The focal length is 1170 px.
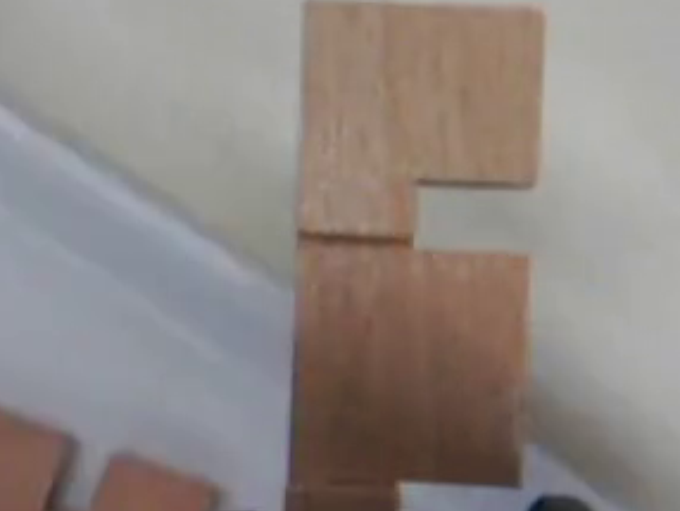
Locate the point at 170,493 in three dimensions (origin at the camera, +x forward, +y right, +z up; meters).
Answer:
(0.187, -0.027, -0.038)

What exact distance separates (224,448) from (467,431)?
79mm

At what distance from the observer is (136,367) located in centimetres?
19.2

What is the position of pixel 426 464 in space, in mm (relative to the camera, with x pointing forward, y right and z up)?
(120, 9, -22)

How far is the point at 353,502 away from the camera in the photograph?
0.119 m

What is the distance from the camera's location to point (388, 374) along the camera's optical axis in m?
0.120

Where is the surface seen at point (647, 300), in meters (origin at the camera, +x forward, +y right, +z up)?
(0.186, 0.049, -0.007)

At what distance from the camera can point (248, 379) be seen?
19.0 centimetres

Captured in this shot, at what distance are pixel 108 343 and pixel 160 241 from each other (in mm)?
20

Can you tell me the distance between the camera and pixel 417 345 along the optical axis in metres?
0.120

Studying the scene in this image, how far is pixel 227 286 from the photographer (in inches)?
7.38

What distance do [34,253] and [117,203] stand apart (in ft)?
0.059

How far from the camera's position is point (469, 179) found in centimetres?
11.9

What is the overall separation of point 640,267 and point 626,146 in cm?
1.9

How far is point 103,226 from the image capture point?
19.0cm

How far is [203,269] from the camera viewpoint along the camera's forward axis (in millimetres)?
187

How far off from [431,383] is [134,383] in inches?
3.31

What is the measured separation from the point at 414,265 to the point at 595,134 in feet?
0.249
